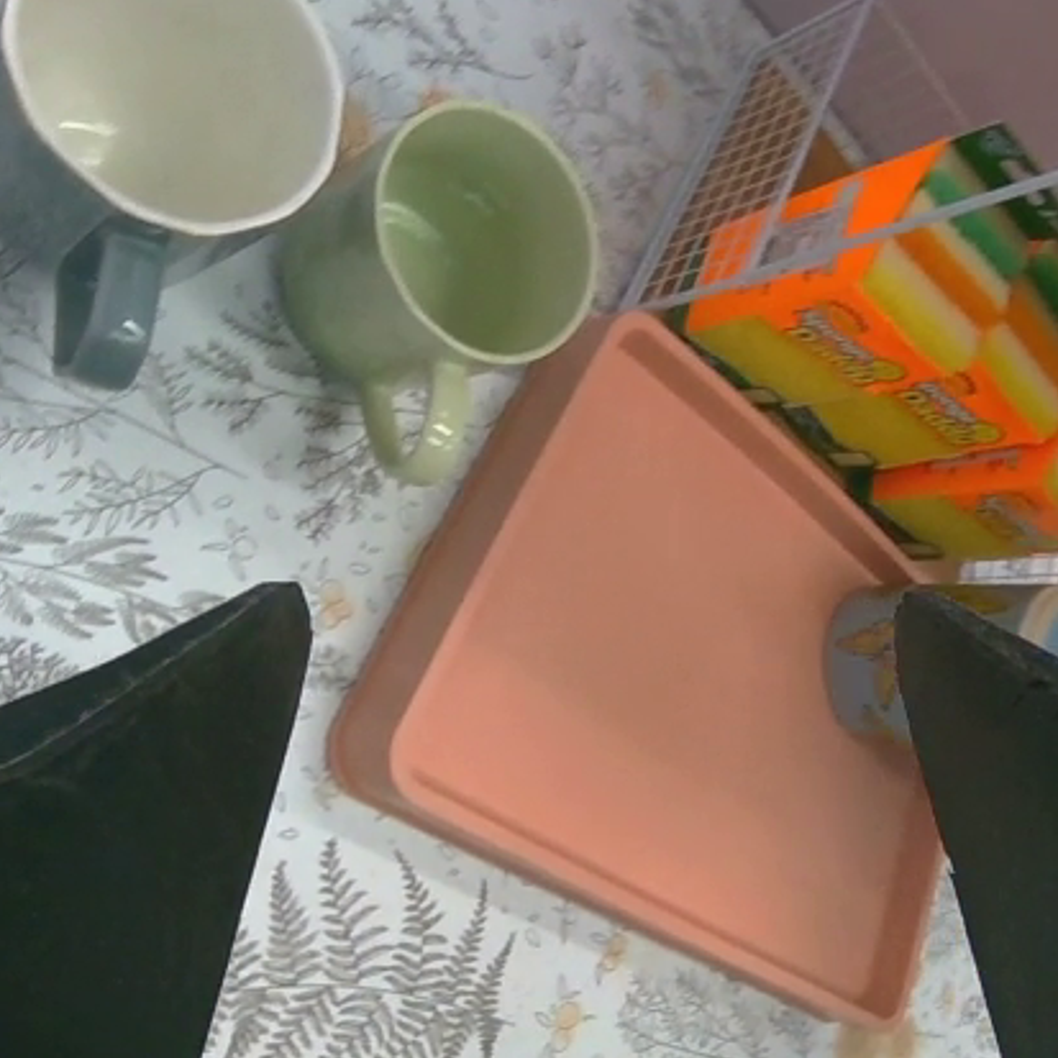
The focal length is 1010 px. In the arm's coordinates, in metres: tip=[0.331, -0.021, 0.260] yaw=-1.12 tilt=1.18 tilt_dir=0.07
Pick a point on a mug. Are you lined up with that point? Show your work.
Mug: at (157, 101)
Where the gripper would land, going straight down: (118, 627)
Gap right in the picture ≈ -0.015 m (measured in the arm's xy plane; from this camera angle, the point appears right of the landing spot)
Gap up in the picture ≈ 0.159 m
Picture right, in the arm's axes = (cos(yaw), sin(yaw)) = (cos(-1.12), sin(-1.12)) = (0.436, -0.900)
Picture up, in the arm's axes = (-sin(yaw), cos(yaw)) = (0.900, 0.436)
Move = gap right × picture right + gap up × picture up = -0.015 × (0.436, -0.900) + 0.159 × (0.900, 0.436) = (0.137, 0.083) m
New position = tip + move = (0.331, -0.021) + (0.137, 0.083) = (0.468, 0.062) m
Distance to move = √(0.137² + 0.083²) = 0.160 m
Lined up (within 0.02 m)? 0.160 ≥ 0.02, so no
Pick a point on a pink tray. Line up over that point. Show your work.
Pink tray: at (590, 703)
Where the gripper would land, going straight down: (118, 627)
Gap right in the picture ≈ 0.186 m
Gap up in the picture ≈ -0.029 m
Picture right, in the arm's axes = (cos(yaw), sin(yaw)) = (cos(-1.12), sin(-1.12)) = (0.436, -0.900)
Picture up, in the arm's axes = (-sin(yaw), cos(yaw)) = (0.900, 0.436)
Move = gap right × picture right + gap up × picture up = 0.186 × (0.436, -0.900) + (-0.029) × (0.900, 0.436) = (0.055, -0.180) m
New position = tip + move = (0.331, -0.021) + (0.055, -0.180) = (0.386, -0.201) m
Distance to move = √(0.055² + (-0.180)²) = 0.188 m
Lined up already (within 0.02 m)? 0.188 ≥ 0.02, so no
